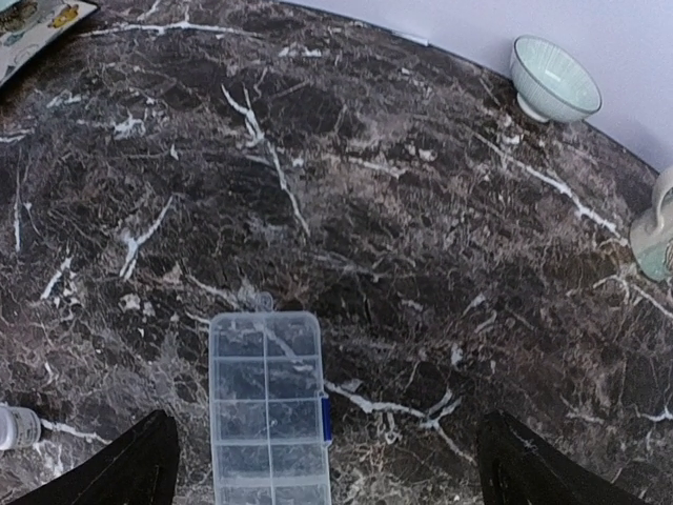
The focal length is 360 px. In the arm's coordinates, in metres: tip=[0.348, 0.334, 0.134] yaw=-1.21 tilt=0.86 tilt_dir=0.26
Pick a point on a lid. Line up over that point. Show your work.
Lid: pixel (269, 426)
Where the gripper would land: (305, 416)
Gap right in the picture ≈ -0.023 m
Gap up in the picture ≈ -0.006 m
Picture right, in the arm's axes = (cos(yaw), sin(yaw)) = (cos(-1.21), sin(-1.21)) = (0.353, -0.936)
Picture up, in the arm's axes = (-sin(yaw), cos(yaw)) = (0.936, 0.353)
Move = gap right · picture right + gap up · picture up = -0.023 · (0.353, -0.936) + (-0.006) · (0.936, 0.353) = (-0.014, 0.019) m
New position = tip + move = (0.348, 0.334) + (-0.014, 0.019) = (0.334, 0.353) m
Distance to move = √((-0.014)² + 0.019²) = 0.024 m
Already lined up (within 0.02 m)? 0.024 ≥ 0.02, so no
